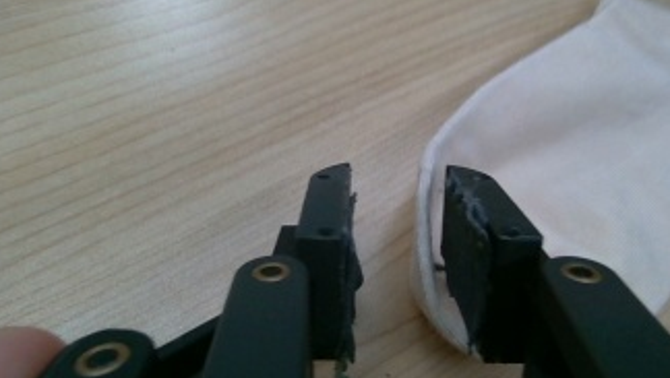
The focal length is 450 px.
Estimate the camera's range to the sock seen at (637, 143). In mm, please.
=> About 139 millimeters.
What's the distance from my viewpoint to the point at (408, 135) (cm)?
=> Looks like 13.8 centimeters.
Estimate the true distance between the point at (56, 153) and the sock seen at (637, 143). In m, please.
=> Close to 0.171 meters.
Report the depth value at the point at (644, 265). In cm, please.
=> Roughly 11.1 centimeters.
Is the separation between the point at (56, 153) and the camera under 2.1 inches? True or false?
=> False.
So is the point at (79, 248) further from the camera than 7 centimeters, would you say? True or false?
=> True.
